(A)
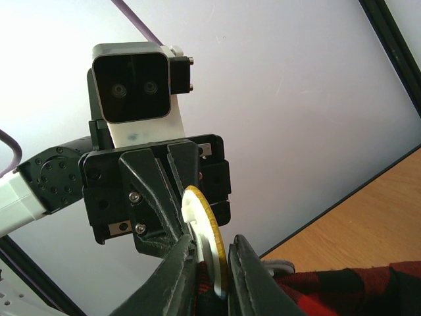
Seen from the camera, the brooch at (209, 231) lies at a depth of 83 millimetres.
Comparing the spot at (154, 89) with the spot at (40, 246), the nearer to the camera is the spot at (154, 89).
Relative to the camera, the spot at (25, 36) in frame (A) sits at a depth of 543 millimetres.
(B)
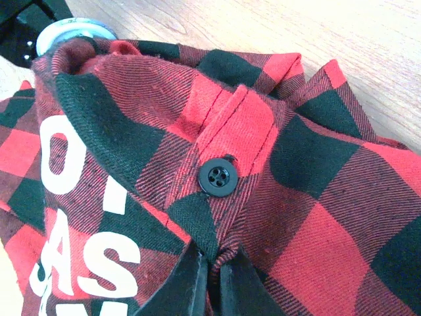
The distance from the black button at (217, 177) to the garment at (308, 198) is 60 millimetres.
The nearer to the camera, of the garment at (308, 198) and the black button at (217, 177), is the black button.
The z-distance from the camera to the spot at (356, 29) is 207 millimetres.
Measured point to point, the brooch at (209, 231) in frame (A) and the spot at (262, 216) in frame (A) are 604 millimetres apart.
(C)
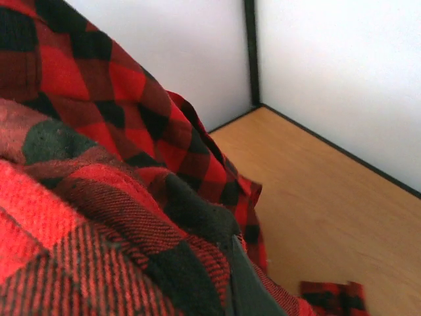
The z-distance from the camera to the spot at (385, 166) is 610 millimetres.
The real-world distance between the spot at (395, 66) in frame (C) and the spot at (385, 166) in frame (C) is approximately 241 millimetres.
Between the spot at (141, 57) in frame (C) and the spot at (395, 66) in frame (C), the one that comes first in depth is the spot at (395, 66) in frame (C).
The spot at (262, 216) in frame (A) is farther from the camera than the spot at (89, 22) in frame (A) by 108 millimetres.
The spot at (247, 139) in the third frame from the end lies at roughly 622 millimetres from the camera.
